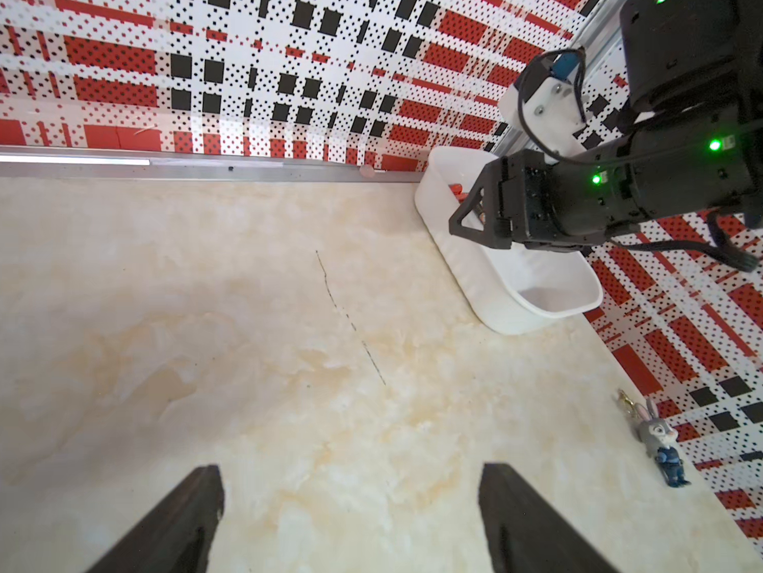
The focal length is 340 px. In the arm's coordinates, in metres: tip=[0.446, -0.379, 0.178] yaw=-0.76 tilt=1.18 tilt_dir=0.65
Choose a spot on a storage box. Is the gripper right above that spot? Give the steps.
Storage box: pixel (517, 309)
Going straight down, the gripper lands at: (254, 541)
Offset right in the picture ≈ 0.236 m
Offset up in the picture ≈ 0.193 m
Picture right, in the arm's axes = (cos(yaw), sin(yaw)) = (cos(-0.76), sin(-0.76)) = (0.725, -0.689)
Picture up, in the arm's axes = (-sin(yaw), cos(yaw)) = (0.689, 0.725)
Move = offset right × picture right + offset up × picture up = 0.236 × (0.725, -0.689) + 0.193 × (0.689, 0.725) = (0.304, -0.023) m
Target = tip + move = (0.446, -0.379) + (0.304, -0.023) = (0.750, -0.402) m
Distance to move = √(0.304² + (-0.023)²) = 0.305 m
Lined up (within 0.02 m)? 0.305 ≥ 0.02, so no
